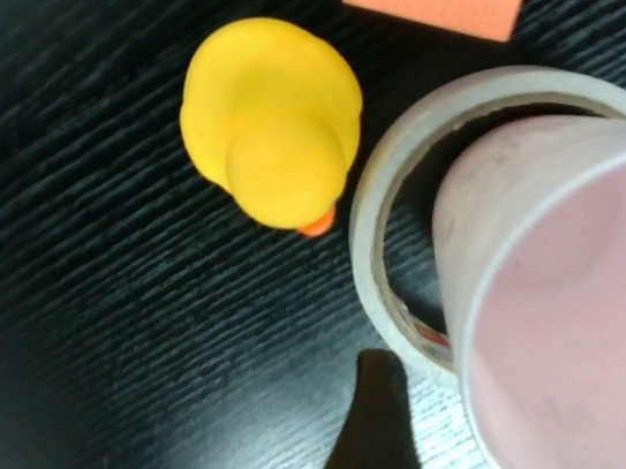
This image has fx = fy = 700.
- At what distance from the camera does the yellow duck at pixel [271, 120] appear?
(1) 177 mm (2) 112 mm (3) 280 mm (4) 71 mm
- 1
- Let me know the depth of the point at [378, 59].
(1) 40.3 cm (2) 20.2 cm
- 2
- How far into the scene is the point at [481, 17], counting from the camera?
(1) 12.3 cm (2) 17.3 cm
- 2
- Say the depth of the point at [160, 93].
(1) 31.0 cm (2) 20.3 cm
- 2
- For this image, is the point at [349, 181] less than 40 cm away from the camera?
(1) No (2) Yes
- 2
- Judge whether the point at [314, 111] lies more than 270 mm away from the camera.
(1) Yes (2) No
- 2
